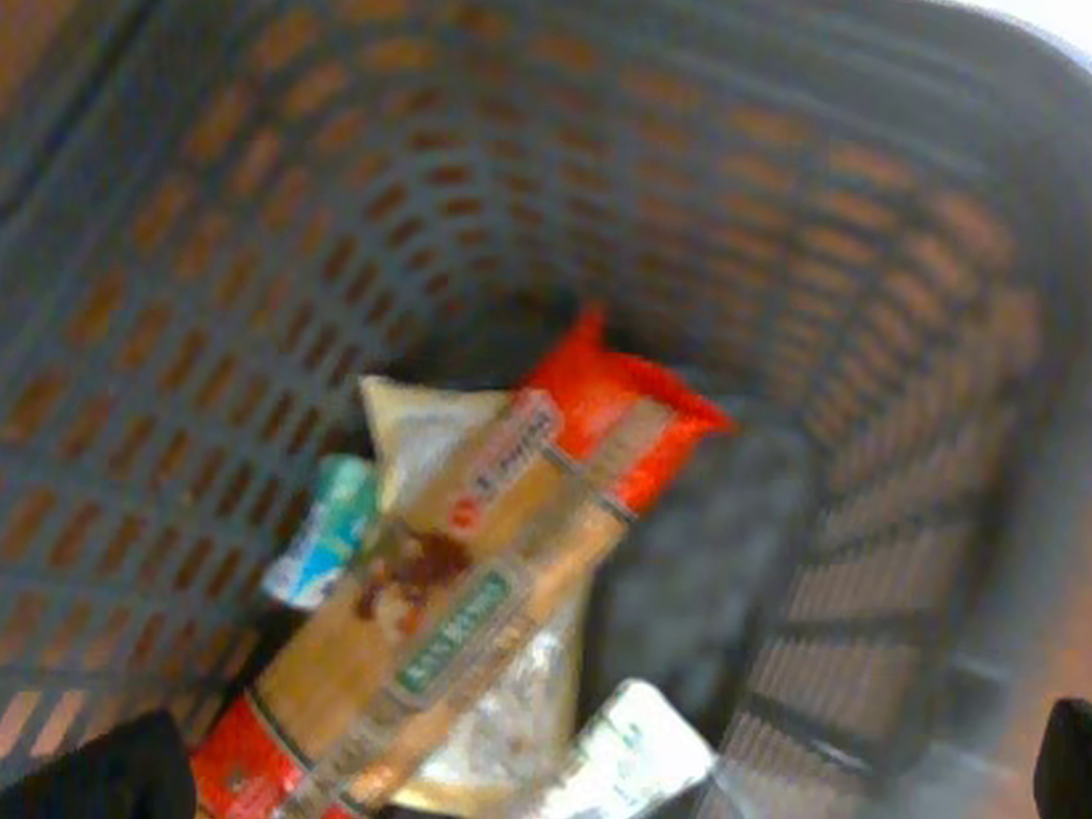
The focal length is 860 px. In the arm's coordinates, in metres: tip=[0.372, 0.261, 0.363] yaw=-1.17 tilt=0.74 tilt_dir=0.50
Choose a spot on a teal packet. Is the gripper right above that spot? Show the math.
Teal packet: pixel (308, 568)
Spot straight below the gripper: (672, 715)
Error right in the picture ≈ -0.169 m
Error up in the picture ≈ 0.063 m
Picture right, in the arm's axes = (cos(yaw), sin(yaw)) = (cos(-1.17), sin(-1.17)) = (0.390, -0.921)
Picture up, in the arm's axes = (-sin(yaw), cos(yaw)) = (0.921, 0.390)
Move = error right × picture right + error up × picture up = -0.169 × (0.390, -0.921) + 0.063 × (0.921, 0.390) = (-0.008, 0.180) m
Target = tip + move = (0.372, 0.261) + (-0.008, 0.180) = (0.364, 0.441) m
Distance to move = √((-0.008)² + 0.180²) = 0.180 m
Lined up (within 0.02 m)? 0.180 ≥ 0.02, so no
